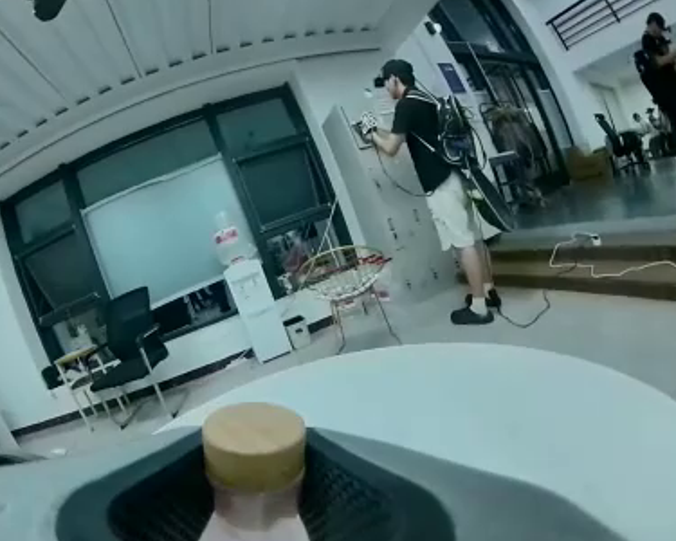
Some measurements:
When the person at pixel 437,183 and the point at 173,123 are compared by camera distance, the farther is the point at 173,123.
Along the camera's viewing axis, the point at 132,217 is 2.30 m out.
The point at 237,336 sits 2.33 m from the camera.
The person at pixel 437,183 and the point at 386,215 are 0.70 m apart.
